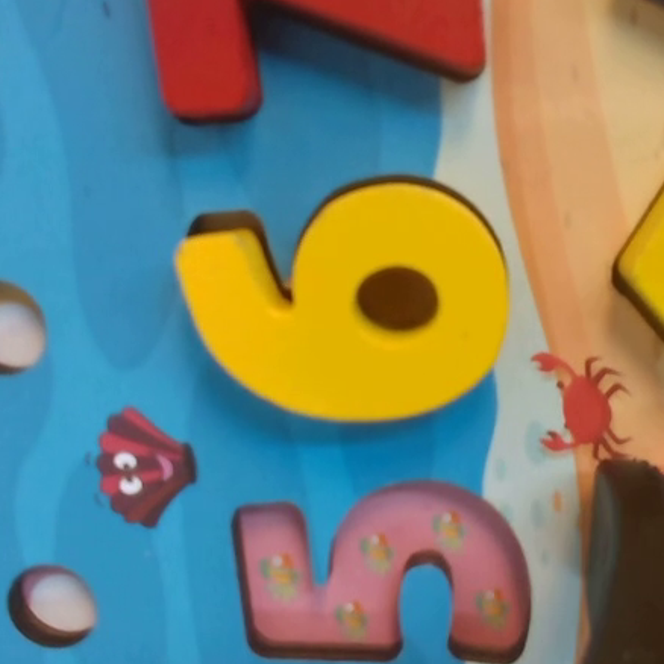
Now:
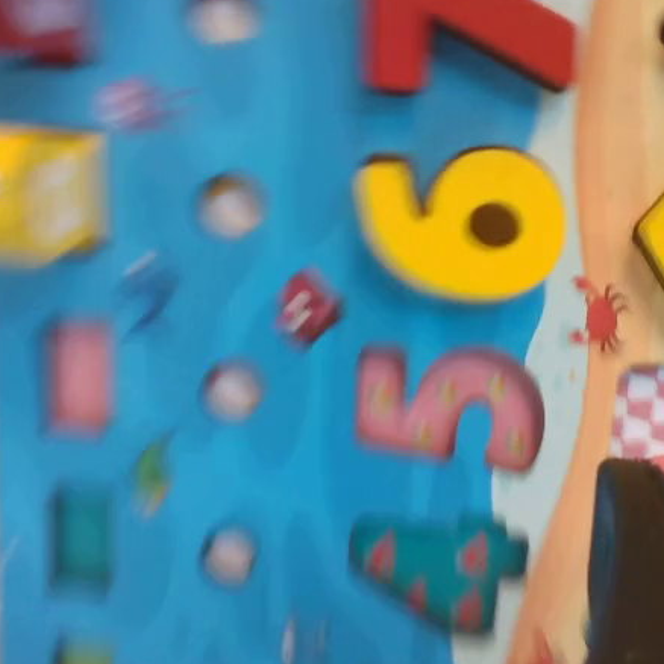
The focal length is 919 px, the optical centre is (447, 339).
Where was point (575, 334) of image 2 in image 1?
[551, 439]
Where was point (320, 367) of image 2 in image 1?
[178, 550]
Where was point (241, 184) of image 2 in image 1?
[11, 295]
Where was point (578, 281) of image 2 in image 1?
[541, 360]
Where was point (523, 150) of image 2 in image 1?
[425, 178]
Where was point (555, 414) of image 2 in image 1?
[542, 562]
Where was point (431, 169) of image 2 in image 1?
[289, 229]
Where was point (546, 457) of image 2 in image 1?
[541, 632]
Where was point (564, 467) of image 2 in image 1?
[571, 637]
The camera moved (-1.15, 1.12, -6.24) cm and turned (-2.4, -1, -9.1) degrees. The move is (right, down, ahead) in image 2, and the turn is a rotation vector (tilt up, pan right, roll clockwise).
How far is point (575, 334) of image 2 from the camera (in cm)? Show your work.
Match in image 1: (551, 439)
Lens distortion: small
Without the rotation = (551, 439) rotated by (2.4, 1, 9.1) degrees = (553, 417)
Parallax in y = 417 − 334 = 83 px
Pixels from centre = 417 − 339 = 78 px
Depth = (focal length × move down − pixels from centre × move ahead) / parallax = (919 × 1.12 − 78 × (-6.24)) / 83 = (1029.28 − (-486.72)) / 83 = 1516 / 83 = 18.3 cm
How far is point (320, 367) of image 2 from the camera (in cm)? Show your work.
Match in image 1: (178, 550)
Lens distortion: small
Without the rotation = (178, 550) rotated by (2.4, 1, 9.1) degrees = (171, 466)
Parallax in x = 171 − 320 = -149 px
Pixels from centre = 171 − 447 = -276 px
Depth = (focal length × move right − pixels from centre × move ahead) / parallax = (919 × (-1.15) − (-276) × (-6.24)) / (-149) = (-1056.85 − 1722.24) / (-149) = -2779.09 / (-149) = 18.7 cm
